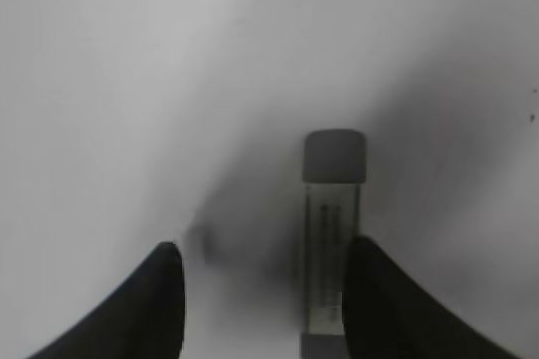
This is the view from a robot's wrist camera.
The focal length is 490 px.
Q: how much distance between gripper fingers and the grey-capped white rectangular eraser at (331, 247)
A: approximately 0.02 m
